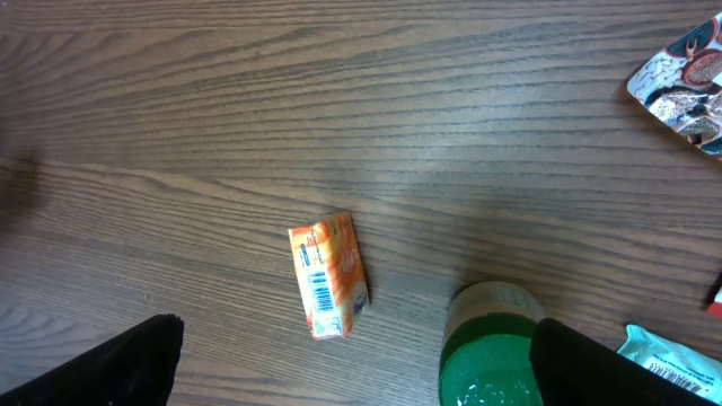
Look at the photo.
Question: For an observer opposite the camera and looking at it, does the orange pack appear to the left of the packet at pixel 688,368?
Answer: no

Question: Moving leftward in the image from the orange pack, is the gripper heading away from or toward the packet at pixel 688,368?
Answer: away from

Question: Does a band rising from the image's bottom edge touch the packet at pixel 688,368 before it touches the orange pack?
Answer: yes

